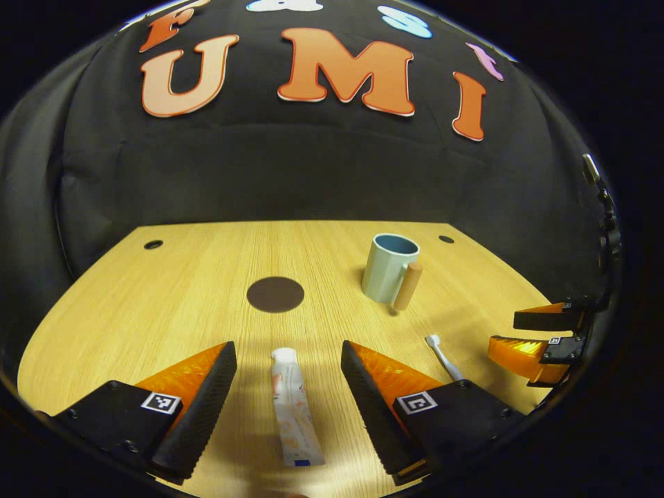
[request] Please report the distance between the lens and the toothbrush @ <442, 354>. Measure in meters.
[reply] 0.242m.
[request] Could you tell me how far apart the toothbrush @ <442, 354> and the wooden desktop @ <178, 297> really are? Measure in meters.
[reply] 0.434m.
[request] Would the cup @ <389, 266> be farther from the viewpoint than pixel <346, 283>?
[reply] No.
